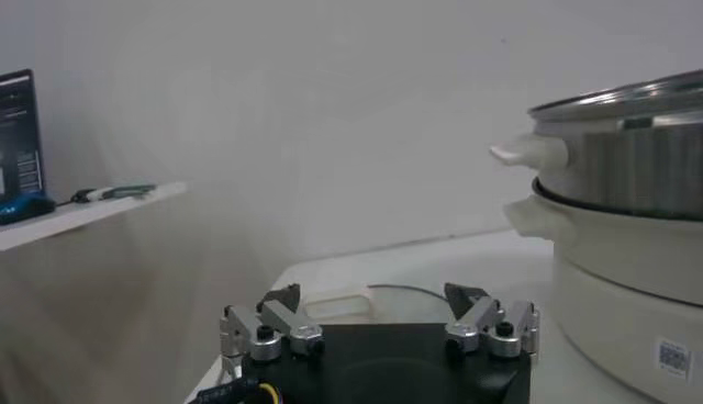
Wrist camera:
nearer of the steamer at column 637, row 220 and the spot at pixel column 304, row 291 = the steamer at column 637, row 220
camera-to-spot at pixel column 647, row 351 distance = 235 mm
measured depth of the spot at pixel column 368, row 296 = 378 mm
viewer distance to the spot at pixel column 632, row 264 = 235 mm
